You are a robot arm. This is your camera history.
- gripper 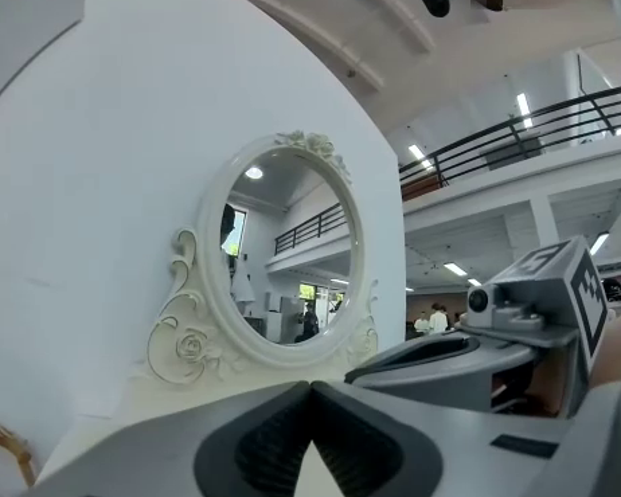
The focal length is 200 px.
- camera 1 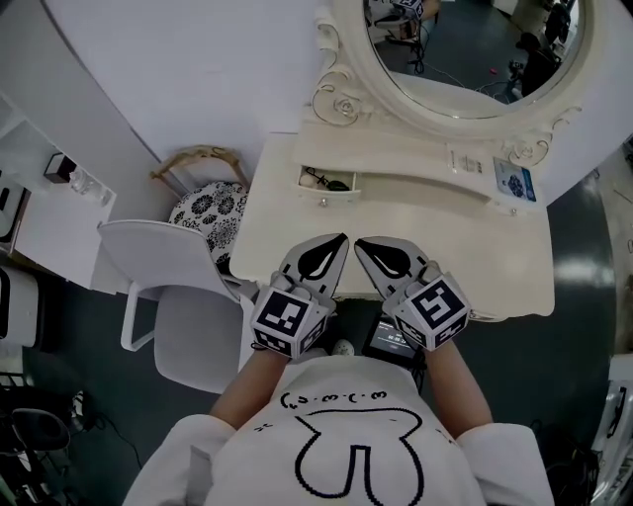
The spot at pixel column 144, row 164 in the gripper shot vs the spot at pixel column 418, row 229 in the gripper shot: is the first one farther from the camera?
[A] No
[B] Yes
[A]
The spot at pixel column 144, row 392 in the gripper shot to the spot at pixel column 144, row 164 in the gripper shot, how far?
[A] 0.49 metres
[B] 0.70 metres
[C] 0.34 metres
[A]
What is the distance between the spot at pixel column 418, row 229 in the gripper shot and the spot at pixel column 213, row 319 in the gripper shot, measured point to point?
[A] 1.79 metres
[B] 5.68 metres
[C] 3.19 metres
[C]
